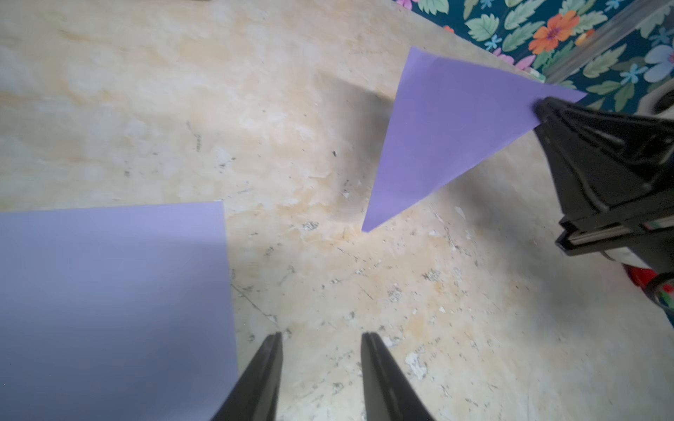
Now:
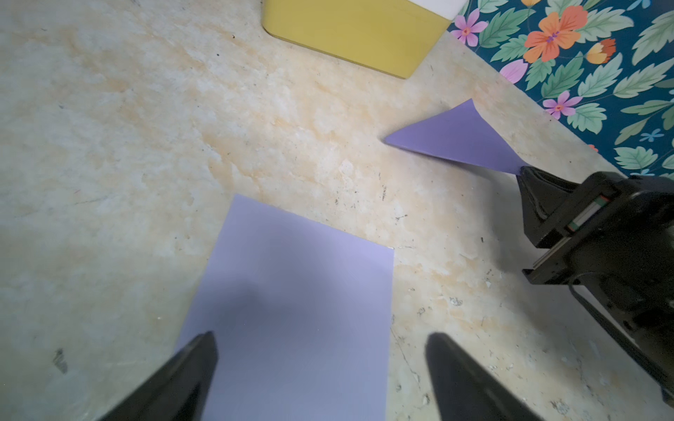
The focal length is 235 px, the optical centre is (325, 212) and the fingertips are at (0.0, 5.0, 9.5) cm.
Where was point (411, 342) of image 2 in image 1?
[261, 287]
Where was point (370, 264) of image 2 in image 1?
[189, 229]
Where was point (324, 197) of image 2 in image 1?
[109, 174]
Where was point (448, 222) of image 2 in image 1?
[291, 148]
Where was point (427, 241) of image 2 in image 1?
[267, 177]
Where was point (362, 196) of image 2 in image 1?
[166, 156]
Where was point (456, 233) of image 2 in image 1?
[302, 157]
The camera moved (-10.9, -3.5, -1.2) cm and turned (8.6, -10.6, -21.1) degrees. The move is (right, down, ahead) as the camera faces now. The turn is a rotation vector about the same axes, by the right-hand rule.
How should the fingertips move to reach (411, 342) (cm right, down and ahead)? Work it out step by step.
Same point in image 1: (261, 287)
Lens distortion: small
Corrected for the turn = (261, 287) rotated by (-8.6, 10.6, 21.1) degrees = (274, 302)
Shift in x = 274 - 411 = -137 px
Pixels from centre = 274 - 325 = -51 px
Depth = (focal length × move right - pixels from centre × move ahead) / shift = (235 × (-10.9) - (-51) × (-1.2)) / (-137) = (-2561.5 - 61.2) / (-137) = -2622.7 / (-137) = 19.1 cm
Right of the camera ≈ 7.1 cm
Down from the camera ≈ 10.0 cm
From the fingertips = (right, down, depth) - fingertips = (7.1, 10.0, 19.1) - (0.0, 5.0, 9.5) = (7.1, 5.0, 9.6) cm
If I closed now, would that point be between the fingertips? no
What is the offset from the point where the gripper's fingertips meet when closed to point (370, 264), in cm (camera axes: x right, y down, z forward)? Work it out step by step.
Same point in image 1: (189, 229)
Lens distortion: small
Corrected for the turn = (189, 229) rotated by (-8.6, 10.6, 21.1) degrees = (237, 222)
Shift in x = 237 - 370 = -133 px
Pixels from centre = 237 - 325 = -88 px
Depth = (focal length × move right - pixels from centre × move ahead) / shift = (235 × (-10.9) - (-88) × (-1.2)) / (-133) = (-2561.5 - 105.6) / (-133) = -2667.1 / (-133) = 20.1 cm
Right of the camera ≈ 3.9 cm
Down from the camera ≈ 4.2 cm
From the fingertips = (right, down, depth) - fingertips = (3.9, 4.2, 20.1) - (0.0, 5.0, 9.5) = (3.9, -0.8, 10.6) cm
If I closed now, would that point be between the fingertips? no
